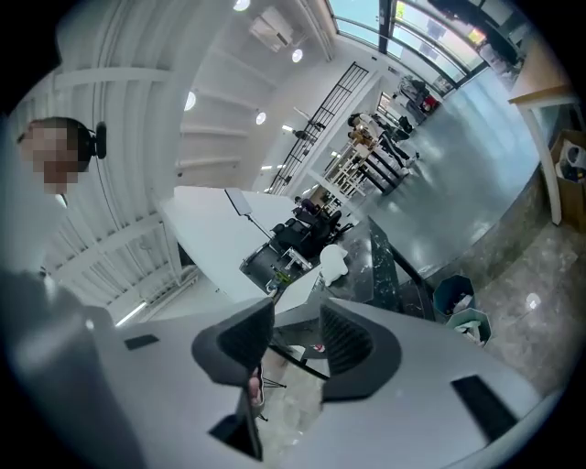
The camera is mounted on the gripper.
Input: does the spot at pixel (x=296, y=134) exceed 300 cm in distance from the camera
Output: Yep.
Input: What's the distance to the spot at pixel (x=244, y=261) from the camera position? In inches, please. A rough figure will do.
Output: It's 76 in away.
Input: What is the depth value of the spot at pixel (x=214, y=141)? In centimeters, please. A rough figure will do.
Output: Somewhere near 477 cm.
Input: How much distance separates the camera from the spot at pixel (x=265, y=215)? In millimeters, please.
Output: Roughly 3470 mm.
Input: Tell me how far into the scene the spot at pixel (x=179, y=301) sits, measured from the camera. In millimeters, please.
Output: It's roughly 3267 mm from the lens.
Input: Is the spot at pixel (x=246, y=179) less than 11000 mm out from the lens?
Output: Yep.
